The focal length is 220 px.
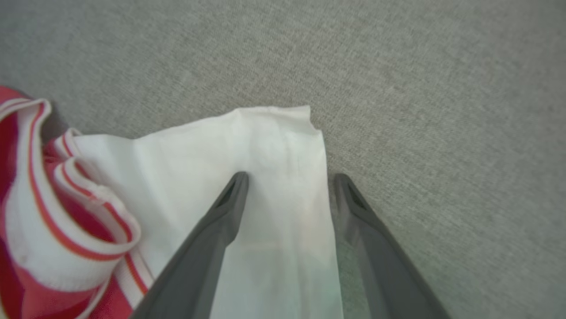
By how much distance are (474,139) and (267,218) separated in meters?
0.100

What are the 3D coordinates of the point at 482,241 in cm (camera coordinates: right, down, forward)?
(8.8, 3.7, 9.2)

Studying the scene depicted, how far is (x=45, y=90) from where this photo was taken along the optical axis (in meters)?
0.114

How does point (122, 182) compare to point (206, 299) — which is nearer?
point (206, 299)

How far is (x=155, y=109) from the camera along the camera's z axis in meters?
0.107

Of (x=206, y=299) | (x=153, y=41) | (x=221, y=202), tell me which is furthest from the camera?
(x=153, y=41)

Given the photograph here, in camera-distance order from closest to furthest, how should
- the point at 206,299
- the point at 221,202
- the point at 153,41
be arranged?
1. the point at 206,299
2. the point at 221,202
3. the point at 153,41

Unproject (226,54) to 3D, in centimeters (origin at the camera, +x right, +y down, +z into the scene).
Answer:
(-2.7, -5.1, 10.5)

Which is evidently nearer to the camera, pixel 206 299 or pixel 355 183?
pixel 206 299

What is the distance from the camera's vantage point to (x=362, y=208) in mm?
83

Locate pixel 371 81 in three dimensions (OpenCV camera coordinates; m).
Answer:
(0.041, -0.035, 0.099)

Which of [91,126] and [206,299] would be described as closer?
[206,299]

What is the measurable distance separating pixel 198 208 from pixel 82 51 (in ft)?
0.351

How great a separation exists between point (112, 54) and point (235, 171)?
0.300 ft

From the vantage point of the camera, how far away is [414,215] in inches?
3.74

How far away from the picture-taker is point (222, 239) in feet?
0.245

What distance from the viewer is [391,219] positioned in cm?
9.6

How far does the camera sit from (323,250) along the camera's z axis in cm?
9.8

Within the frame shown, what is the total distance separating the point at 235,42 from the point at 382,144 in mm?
84

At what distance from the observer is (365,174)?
0.319ft

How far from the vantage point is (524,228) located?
0.092 m

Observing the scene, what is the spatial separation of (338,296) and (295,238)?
33 mm
